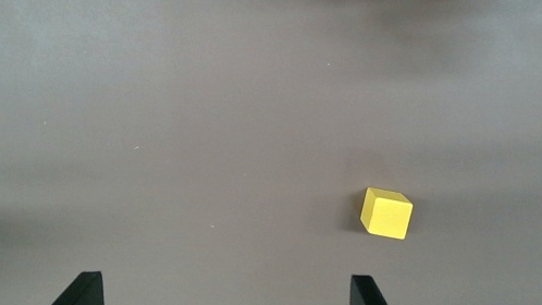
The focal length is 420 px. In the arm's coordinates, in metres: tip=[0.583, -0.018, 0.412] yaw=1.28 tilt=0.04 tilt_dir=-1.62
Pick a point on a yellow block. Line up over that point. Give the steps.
Yellow block: at (387, 214)
Spot straight below the gripper: (258, 138)
Gap right in the image ≈ 0.164 m
Gap up in the image ≈ -0.093 m
Image right, in the arm's axes = (cos(yaw), sin(yaw)) = (cos(1.28), sin(1.28)) = (0.287, 0.958)
Image up, in the arm's axes = (-sin(yaw), cos(yaw)) = (-0.958, 0.287)
Move = gap right × image right + gap up × image up = 0.164 × (0.287, 0.958) + (-0.093) × (-0.958, 0.287) = (0.136, 0.130) m
Target = tip + move = (0.583, -0.018) + (0.136, 0.130) = (0.719, 0.112) m
Length of the move = √(0.136² + 0.130²) = 0.188 m
Lined up before moving (within 0.02 m)? 0.188 ≥ 0.02, so no
